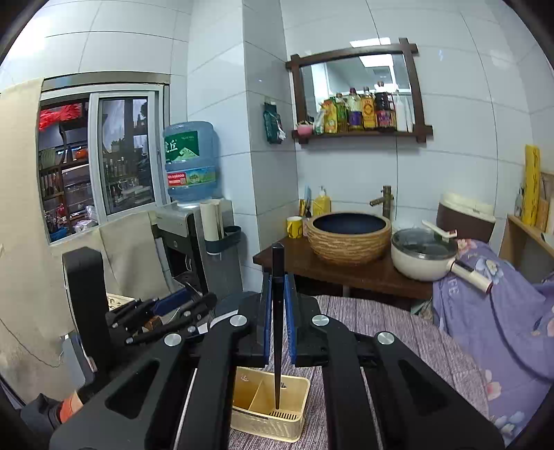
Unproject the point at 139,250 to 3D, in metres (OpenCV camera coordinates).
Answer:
(-0.742, 0.145, 0.976)

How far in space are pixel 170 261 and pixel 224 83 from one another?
3.286 feet

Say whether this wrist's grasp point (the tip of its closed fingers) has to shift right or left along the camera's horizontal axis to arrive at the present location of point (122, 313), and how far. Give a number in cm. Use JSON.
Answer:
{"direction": "left", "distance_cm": 16.5}

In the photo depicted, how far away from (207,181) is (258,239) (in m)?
0.376

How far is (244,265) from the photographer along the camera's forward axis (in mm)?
1158

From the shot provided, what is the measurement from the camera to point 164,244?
3.487 feet

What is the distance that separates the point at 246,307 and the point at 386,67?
1.249 metres

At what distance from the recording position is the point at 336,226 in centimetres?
103.5

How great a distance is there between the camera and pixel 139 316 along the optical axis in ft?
0.569

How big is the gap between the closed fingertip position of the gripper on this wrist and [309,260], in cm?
80.9

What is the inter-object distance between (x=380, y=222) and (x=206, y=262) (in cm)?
84.2

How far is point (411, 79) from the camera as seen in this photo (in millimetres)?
710

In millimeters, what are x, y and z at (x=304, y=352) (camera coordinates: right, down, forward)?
(9, 44, 63)

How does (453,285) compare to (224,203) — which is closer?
(453,285)

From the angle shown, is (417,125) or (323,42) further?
(323,42)

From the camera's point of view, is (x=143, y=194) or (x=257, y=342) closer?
(x=257, y=342)

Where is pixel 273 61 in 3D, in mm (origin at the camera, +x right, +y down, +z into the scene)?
(-19, -919, 955)

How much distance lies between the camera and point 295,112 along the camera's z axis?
1.147 m

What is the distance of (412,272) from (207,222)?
828 mm

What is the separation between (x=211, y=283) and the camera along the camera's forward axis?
1.018m

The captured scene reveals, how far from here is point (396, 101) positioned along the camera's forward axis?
0.762 m

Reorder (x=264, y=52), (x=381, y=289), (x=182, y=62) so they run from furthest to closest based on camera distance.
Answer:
(x=182, y=62), (x=264, y=52), (x=381, y=289)

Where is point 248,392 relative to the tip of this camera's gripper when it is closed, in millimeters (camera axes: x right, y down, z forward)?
(-47, 240, 138)

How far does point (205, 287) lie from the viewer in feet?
3.237

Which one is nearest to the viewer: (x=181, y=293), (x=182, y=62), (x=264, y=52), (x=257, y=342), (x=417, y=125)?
(x=257, y=342)

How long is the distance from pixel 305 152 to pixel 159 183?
869 mm

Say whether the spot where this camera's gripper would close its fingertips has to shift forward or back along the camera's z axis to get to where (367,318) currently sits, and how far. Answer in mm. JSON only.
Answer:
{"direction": "forward", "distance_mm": 387}
